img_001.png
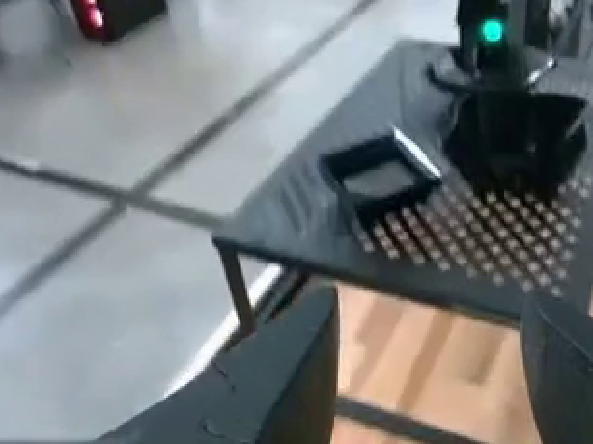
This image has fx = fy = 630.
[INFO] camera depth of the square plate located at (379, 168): 16.2 inches
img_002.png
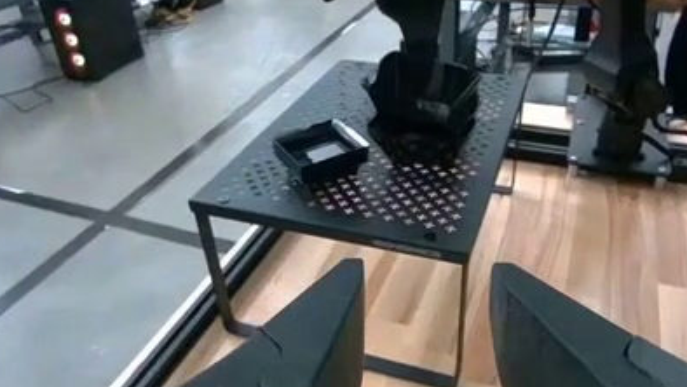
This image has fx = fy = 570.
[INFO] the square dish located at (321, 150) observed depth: 19.0 inches
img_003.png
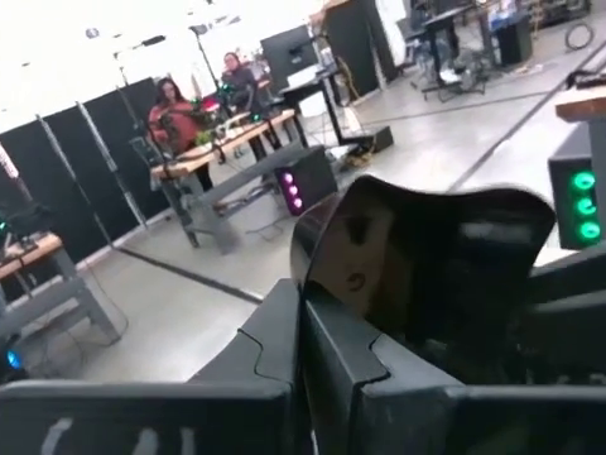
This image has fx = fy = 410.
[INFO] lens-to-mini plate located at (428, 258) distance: 5.5 inches
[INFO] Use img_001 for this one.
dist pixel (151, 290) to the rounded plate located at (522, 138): 62.4 inches
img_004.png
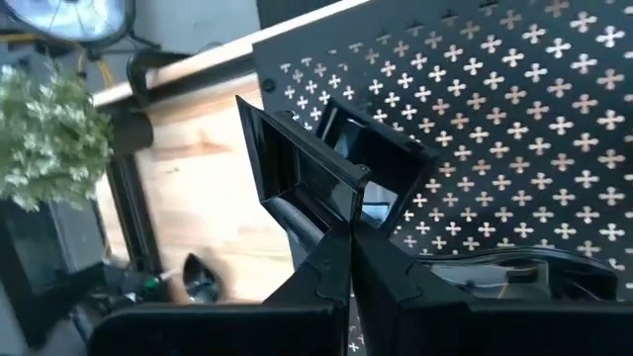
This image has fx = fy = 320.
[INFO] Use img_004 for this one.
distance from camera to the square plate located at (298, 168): 5.0 inches
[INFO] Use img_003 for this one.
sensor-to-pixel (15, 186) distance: 150.0 inches
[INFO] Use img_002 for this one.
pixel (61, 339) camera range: 67.9 inches
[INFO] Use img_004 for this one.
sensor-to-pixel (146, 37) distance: 68.8 inches
